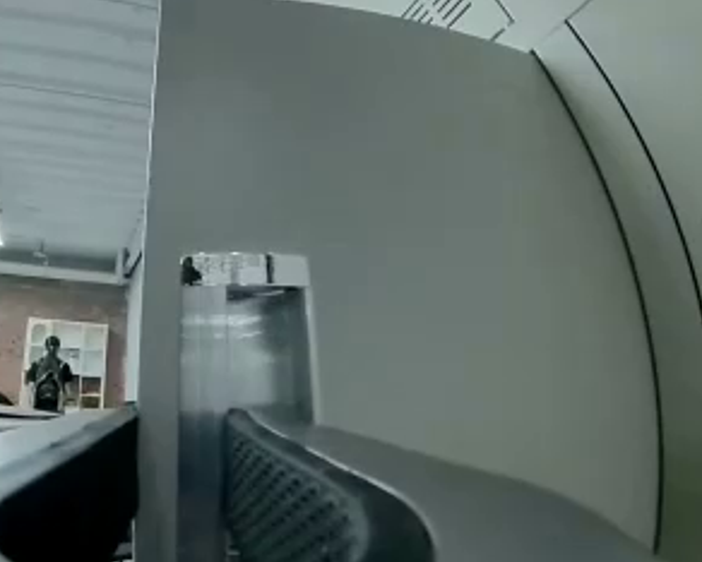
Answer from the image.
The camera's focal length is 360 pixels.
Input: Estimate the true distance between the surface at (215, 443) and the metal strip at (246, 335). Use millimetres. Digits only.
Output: 36
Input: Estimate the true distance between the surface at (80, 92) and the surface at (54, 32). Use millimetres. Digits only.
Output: 479
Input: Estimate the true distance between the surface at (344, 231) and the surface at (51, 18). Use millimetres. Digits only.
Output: 2094
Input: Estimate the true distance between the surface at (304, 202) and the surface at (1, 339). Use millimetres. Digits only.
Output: 4933
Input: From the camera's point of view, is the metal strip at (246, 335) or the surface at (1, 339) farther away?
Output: surface at (1, 339)
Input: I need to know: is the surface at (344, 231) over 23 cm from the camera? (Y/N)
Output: N
